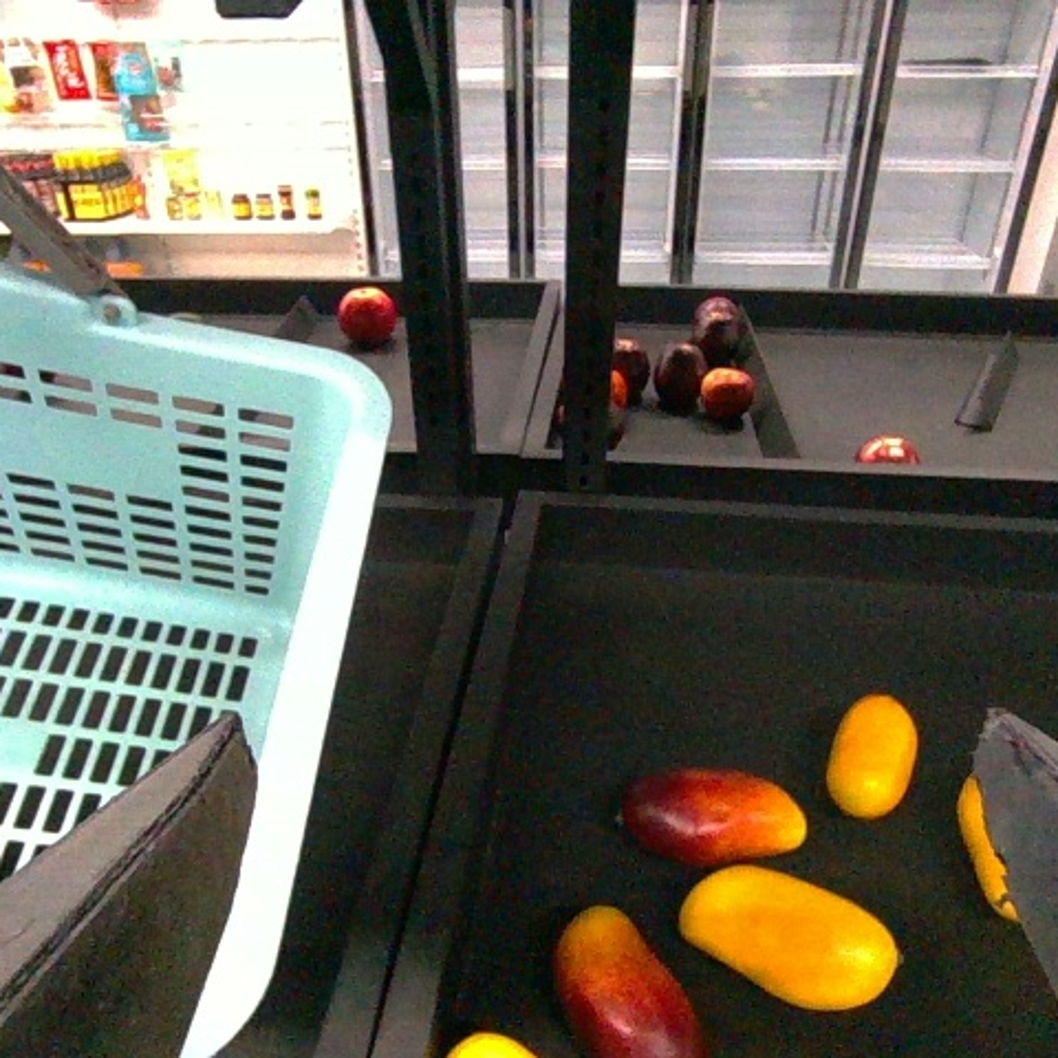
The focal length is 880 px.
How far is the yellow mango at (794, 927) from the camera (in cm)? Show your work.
True size ≈ 6.4 cm
Edge pixels: (764, 988), (814, 888)
Apparent size = √((814 - 764)² + (988 - 888)²) = 112 px
Depth = focal length · true size / apparent size = 880 · 6.4 / 112 = 50.3 cm
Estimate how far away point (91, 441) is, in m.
0.421
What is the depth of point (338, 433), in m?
0.401
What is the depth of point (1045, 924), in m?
0.086
